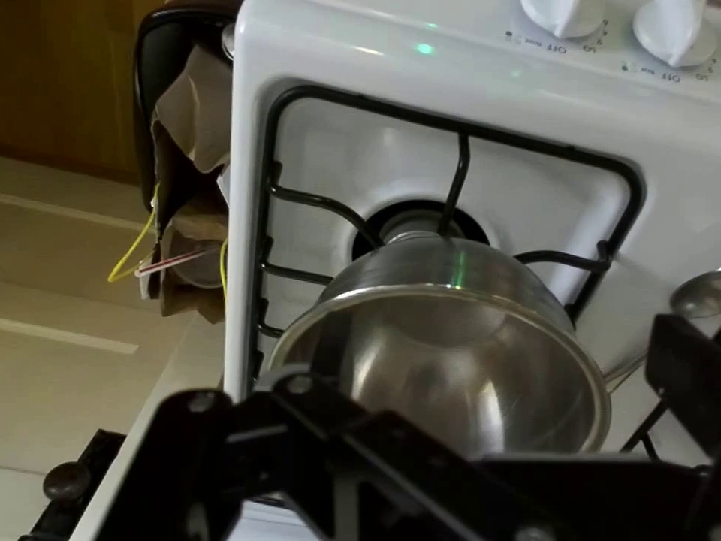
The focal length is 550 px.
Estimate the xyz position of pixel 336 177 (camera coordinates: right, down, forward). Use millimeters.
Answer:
(-15, -60, 357)

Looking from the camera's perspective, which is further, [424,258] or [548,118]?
[548,118]

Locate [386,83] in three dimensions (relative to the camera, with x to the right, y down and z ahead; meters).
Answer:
(0.014, -0.102, 0.301)

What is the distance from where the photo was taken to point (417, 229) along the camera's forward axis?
368mm

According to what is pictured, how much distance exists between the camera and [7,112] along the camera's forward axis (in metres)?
1.376

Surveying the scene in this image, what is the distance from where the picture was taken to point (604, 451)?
1.522 ft

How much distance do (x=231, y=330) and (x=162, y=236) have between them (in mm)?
243

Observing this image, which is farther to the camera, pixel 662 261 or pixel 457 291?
pixel 662 261

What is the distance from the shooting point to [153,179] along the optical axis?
66.9 centimetres

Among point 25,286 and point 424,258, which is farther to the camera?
point 25,286

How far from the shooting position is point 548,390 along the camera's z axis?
0.302m

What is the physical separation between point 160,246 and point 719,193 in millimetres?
539

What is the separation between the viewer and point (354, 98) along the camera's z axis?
309 mm

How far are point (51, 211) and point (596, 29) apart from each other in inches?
52.28

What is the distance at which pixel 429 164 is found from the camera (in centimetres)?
34.0

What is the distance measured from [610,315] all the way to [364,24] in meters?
0.252

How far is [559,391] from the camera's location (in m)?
0.292

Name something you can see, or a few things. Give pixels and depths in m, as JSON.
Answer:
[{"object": "black grate", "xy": [465, 136], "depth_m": 0.314}]
